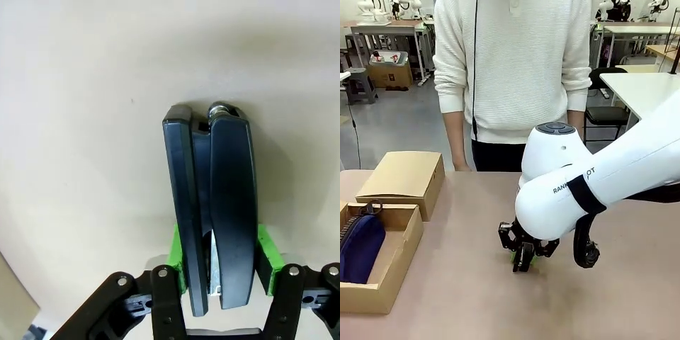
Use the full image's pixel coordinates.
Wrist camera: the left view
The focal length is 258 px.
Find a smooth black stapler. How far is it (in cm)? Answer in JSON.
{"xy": [221, 178], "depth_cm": 10.3}
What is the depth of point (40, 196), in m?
0.167
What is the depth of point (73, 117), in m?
0.134
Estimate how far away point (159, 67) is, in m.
0.115
